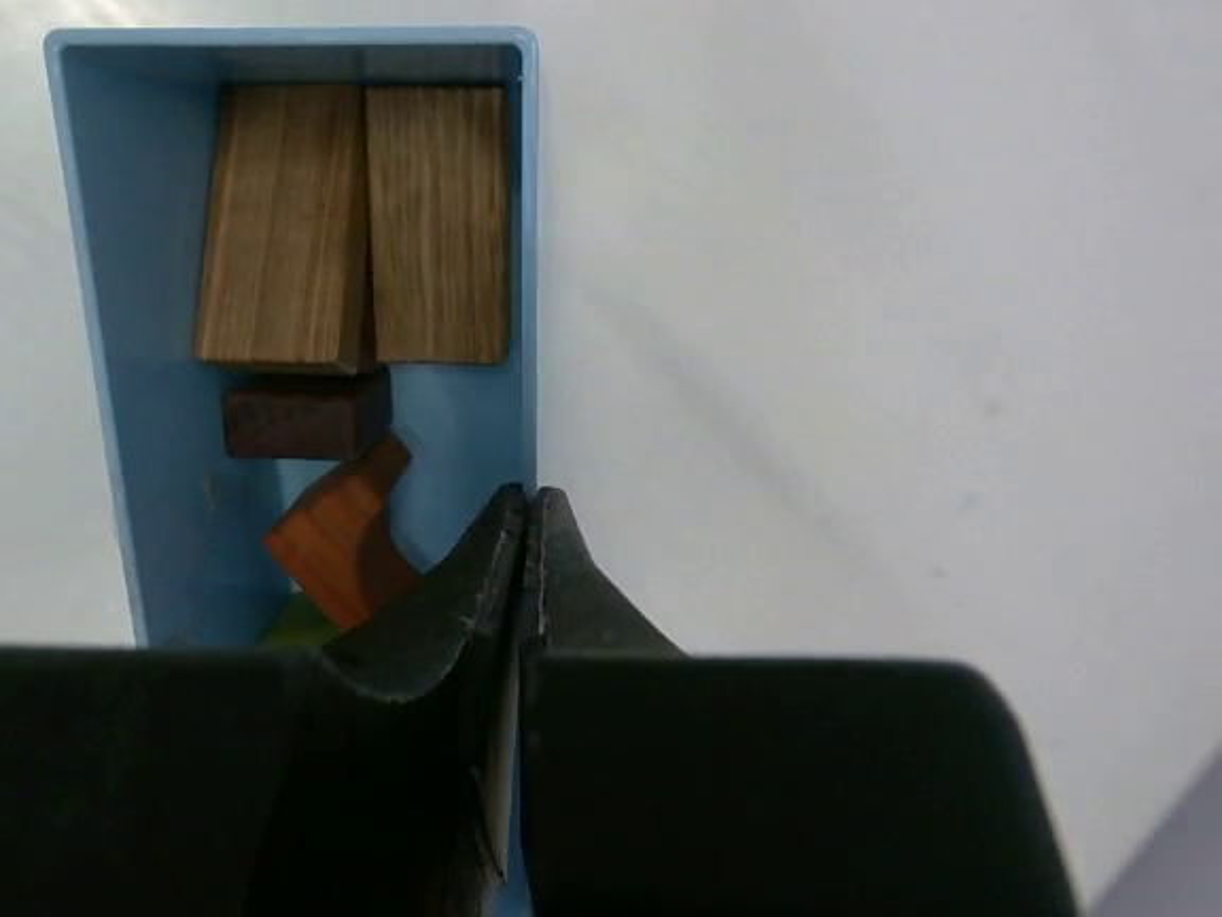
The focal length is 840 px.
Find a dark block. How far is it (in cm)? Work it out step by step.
Position in the image: (281, 417)
Opposite edges: (226, 423), (391, 413)
Size in pixels = sqrt((391 - 226)^2 + (423 - 413)^2) = 165 px
Real size ≈ 3.6 cm
Distance = focal length * real size / size in pixels = 840 * 3.6 / 165 = 18.3 cm
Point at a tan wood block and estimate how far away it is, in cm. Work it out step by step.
Position in the image: (438, 141)
Opposite edges: (438, 88), (438, 361)
Size in pixels = 361 - 88 = 273 px
Real size ≈ 5.3 cm
Distance = focal length * real size / size in pixels = 840 * 5.3 / 273 = 16.3 cm
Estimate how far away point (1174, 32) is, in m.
0.291
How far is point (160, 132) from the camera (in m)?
0.144
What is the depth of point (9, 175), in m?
0.177
